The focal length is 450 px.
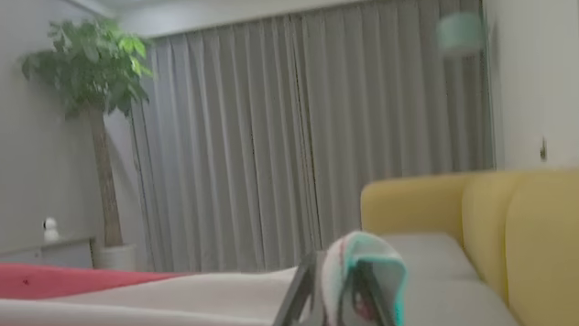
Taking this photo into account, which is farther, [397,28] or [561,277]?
[397,28]

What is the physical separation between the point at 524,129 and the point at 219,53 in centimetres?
249.2

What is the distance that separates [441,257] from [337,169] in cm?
191.9

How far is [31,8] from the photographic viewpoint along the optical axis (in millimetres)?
3254

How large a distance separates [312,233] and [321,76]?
1.239 m

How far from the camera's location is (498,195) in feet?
4.772

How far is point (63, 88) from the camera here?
323.0 centimetres

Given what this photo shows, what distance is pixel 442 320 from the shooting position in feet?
3.149

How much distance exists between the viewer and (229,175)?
150.67 inches

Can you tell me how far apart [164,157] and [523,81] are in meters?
2.855

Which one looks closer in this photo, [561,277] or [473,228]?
[561,277]

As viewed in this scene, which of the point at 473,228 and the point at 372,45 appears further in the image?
the point at 372,45

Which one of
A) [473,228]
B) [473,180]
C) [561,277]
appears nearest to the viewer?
[561,277]

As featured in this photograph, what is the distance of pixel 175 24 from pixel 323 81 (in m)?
1.305

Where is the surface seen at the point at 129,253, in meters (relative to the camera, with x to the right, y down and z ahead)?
(-1.116, 0.637, 3.215)

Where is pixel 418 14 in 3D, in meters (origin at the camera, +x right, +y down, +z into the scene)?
(0.966, -1.103, 3.484)

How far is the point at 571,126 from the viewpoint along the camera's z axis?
1.559 meters

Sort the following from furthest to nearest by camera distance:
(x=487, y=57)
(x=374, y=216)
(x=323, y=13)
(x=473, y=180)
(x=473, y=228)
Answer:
(x=323, y=13), (x=487, y=57), (x=374, y=216), (x=473, y=180), (x=473, y=228)

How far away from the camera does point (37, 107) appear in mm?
3149

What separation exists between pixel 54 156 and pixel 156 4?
61.09 inches

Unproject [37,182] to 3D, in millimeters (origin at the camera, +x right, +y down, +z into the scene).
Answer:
(-1599, 135, 3015)

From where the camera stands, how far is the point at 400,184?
8.629 ft

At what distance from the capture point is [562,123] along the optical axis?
5.458ft
